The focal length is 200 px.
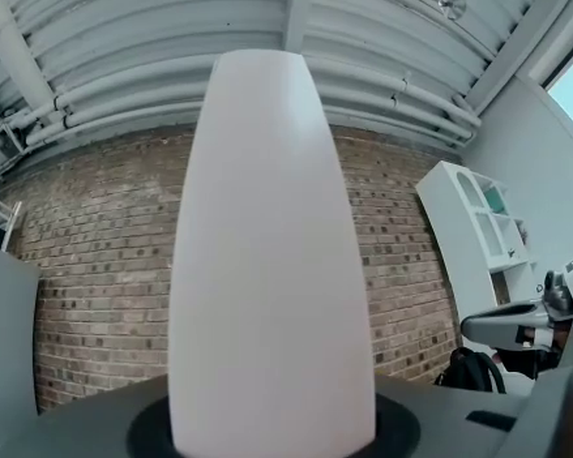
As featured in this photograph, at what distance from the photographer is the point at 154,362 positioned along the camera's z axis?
591mm

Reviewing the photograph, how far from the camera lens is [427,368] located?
0.74 m

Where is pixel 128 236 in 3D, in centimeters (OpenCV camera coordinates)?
(-78.7, 1.3, 82.8)

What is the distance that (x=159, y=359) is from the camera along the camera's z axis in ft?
1.97

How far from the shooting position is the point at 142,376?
1.805ft

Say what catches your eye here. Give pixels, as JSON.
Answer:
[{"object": "folder", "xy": [270, 270]}]

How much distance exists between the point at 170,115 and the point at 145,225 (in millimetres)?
941

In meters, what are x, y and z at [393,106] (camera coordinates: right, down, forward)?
(0.815, -0.971, 1.346)

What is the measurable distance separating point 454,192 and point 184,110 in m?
1.73

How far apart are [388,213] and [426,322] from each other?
0.67 meters

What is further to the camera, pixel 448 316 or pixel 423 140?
pixel 423 140

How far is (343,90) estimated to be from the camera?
124.5cm

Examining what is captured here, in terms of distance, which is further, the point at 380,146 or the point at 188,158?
the point at 380,146

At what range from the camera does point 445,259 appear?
0.99 meters

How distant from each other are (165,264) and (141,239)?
0.20 m

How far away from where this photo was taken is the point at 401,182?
1337mm

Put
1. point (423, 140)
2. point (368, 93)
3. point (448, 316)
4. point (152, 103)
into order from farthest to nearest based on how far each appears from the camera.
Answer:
point (423, 140)
point (368, 93)
point (152, 103)
point (448, 316)

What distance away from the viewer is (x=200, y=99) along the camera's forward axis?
3.778ft
